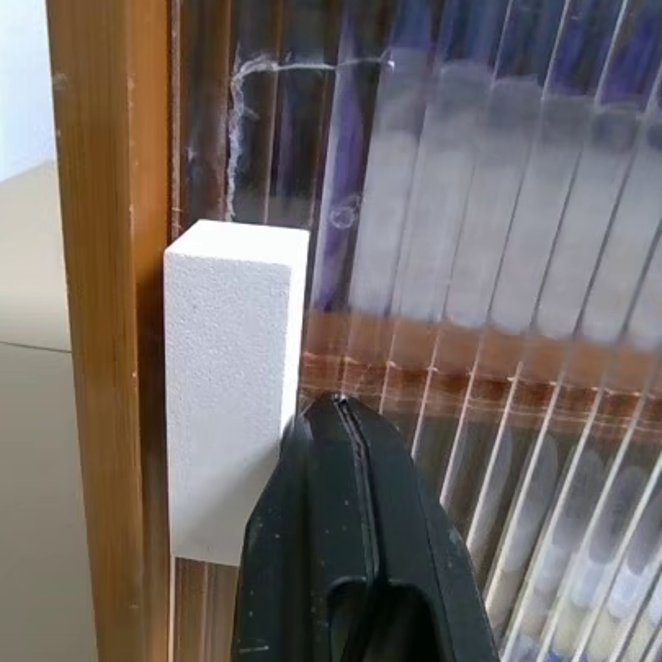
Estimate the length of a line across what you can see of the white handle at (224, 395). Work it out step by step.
Real size ≈ 5.4 cm
Edge pixels: (212, 562), (238, 224)
Apparent size = √((238 - 212)² + (562 - 224)²) = 339 px
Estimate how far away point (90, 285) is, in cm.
9.1
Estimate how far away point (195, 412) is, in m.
0.10
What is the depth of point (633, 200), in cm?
9.4
